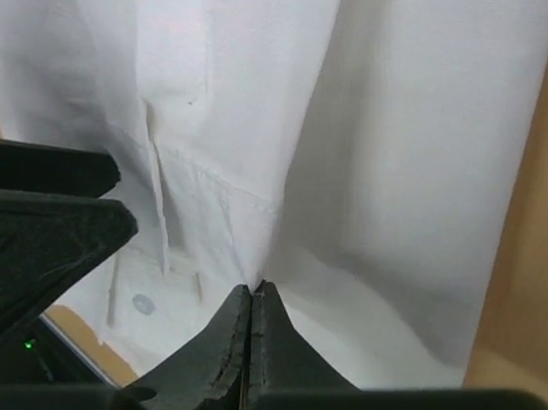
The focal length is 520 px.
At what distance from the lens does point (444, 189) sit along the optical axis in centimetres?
12.0

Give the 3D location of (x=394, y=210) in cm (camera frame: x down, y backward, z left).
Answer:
(0.1, -13.1, -3.0)

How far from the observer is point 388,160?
0.415ft

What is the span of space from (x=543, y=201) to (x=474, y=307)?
34 millimetres

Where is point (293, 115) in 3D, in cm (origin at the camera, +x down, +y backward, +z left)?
(-2.4, -14.2, -0.5)

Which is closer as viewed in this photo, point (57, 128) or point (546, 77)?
point (546, 77)

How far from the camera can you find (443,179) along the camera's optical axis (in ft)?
0.39

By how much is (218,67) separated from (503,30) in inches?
3.26

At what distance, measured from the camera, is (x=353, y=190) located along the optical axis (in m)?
0.14

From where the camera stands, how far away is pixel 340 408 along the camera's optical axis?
0.03 m

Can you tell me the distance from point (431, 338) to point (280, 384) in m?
0.08

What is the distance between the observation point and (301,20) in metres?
0.13

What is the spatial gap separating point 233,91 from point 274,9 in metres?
0.03

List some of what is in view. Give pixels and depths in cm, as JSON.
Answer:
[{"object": "white cloth", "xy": [378, 106], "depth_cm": 12.3}]

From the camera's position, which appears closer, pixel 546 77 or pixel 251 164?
pixel 546 77

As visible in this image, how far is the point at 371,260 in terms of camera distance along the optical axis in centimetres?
14.3

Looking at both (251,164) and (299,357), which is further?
(251,164)

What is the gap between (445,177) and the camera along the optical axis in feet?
0.39
